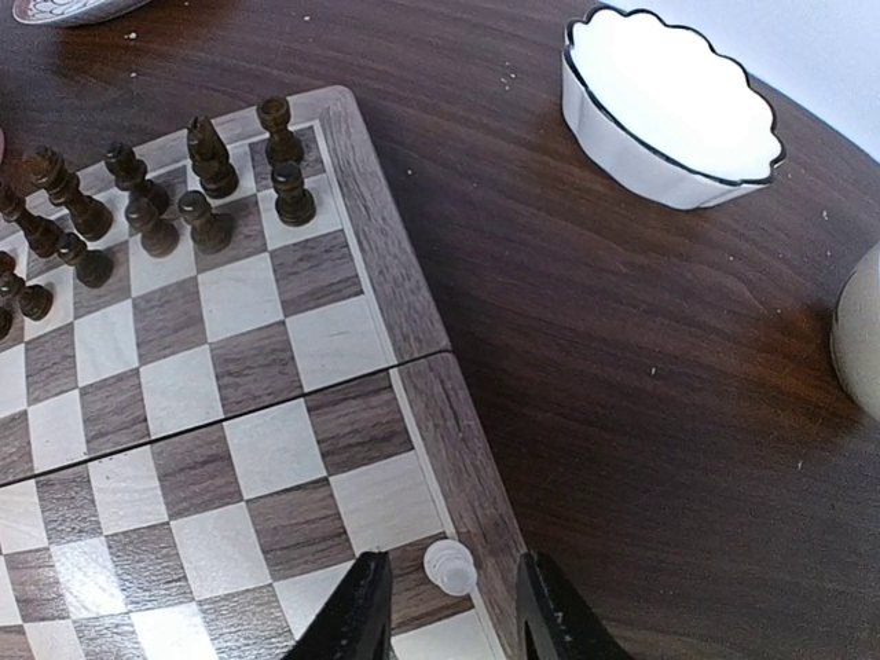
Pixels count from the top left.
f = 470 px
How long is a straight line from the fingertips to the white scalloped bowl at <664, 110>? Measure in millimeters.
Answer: roughly 280 millimeters
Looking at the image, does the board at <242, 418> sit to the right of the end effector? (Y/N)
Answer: N
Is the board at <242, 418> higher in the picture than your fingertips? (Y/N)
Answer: Y
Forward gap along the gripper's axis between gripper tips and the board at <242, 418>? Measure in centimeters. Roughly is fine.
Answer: roughly 6 centimeters
